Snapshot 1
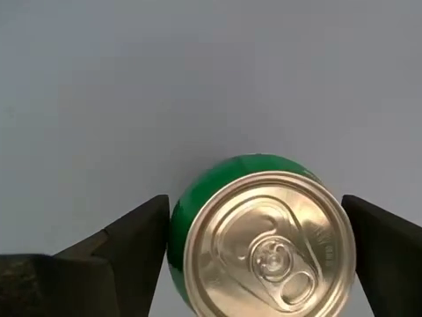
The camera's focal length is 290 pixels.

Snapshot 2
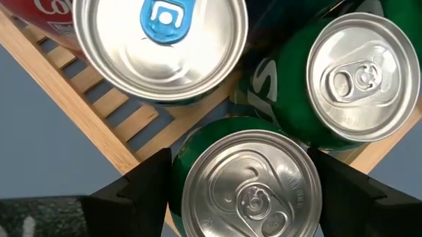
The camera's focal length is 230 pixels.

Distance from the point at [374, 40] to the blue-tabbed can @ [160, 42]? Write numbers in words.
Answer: eighty-three millimetres
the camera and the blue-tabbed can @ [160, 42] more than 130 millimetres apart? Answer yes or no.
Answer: no
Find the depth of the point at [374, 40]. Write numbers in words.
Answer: eighty-eight millimetres
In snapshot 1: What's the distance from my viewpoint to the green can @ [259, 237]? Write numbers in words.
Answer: eighty-two millimetres
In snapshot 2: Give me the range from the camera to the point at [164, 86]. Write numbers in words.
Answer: sixty-six millimetres
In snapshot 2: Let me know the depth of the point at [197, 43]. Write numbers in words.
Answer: sixty-seven millimetres
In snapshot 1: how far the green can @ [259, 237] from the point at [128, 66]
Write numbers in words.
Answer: one hundred sixty millimetres
